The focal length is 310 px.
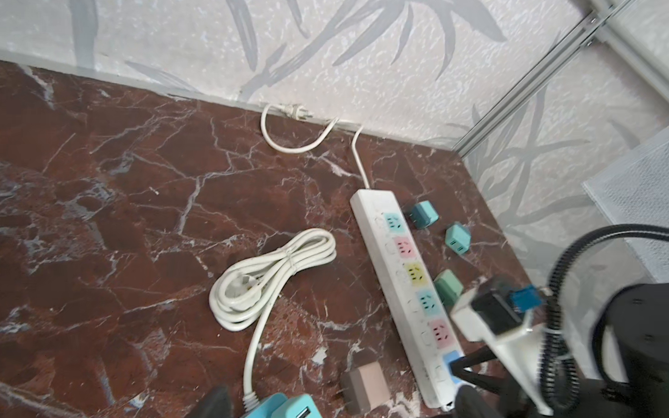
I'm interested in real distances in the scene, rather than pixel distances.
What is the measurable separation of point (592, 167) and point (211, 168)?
2.438 feet

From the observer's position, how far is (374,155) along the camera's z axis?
0.627 metres

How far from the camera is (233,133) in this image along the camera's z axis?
470mm

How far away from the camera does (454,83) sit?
2.230 feet

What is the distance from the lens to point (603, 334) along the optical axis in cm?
19.5

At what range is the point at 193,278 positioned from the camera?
32.9cm

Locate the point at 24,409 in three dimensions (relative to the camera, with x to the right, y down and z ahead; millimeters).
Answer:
(-224, 136, 223)

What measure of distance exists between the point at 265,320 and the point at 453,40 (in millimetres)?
568

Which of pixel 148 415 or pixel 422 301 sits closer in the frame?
pixel 148 415

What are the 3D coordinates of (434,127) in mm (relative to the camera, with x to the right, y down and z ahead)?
(251, -188, 779)

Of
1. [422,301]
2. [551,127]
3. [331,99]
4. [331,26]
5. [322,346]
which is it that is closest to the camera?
[322,346]

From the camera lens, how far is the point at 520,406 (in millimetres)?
222

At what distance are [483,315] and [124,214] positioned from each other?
35.6cm

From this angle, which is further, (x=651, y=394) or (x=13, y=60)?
(x=13, y=60)

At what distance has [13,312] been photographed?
250 mm

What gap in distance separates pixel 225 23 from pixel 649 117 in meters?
0.759

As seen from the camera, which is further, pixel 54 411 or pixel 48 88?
pixel 48 88

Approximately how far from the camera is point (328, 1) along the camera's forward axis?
0.465 m

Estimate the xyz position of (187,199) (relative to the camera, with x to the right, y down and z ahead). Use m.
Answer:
(-0.175, -0.010, 0.376)

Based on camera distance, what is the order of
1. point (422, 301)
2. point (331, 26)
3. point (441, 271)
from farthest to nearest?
point (441, 271) → point (331, 26) → point (422, 301)

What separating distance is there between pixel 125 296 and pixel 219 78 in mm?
338

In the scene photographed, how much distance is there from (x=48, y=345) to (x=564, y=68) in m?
0.944

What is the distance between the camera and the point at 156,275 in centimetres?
31.3
